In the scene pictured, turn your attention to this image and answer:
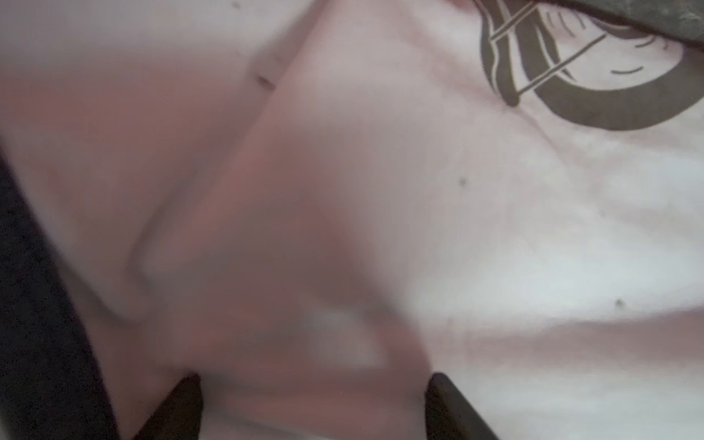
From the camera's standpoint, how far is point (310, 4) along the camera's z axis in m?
0.094

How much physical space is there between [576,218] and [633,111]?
4.1 cm

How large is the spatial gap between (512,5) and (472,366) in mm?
101

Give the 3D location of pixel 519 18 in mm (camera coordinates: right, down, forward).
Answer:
(50, -58, 115)

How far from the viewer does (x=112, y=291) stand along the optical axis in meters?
0.088

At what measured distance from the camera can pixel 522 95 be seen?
0.114m

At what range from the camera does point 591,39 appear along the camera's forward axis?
0.404 ft

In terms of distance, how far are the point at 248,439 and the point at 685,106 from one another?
16.2cm

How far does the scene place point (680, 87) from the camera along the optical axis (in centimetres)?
13.0

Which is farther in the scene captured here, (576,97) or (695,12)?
(695,12)

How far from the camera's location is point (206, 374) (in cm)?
9.6

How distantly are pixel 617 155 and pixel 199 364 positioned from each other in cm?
13.1

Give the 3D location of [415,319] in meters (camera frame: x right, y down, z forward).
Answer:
(0.017, 0.025, 0.110)

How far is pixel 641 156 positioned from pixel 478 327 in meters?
0.070

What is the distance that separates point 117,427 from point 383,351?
2.73 inches

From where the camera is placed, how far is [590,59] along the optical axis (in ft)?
0.401

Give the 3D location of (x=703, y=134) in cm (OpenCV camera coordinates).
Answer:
(11.0, -2.6, 13.0)

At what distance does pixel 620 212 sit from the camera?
117mm

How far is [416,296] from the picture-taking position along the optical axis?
0.109m
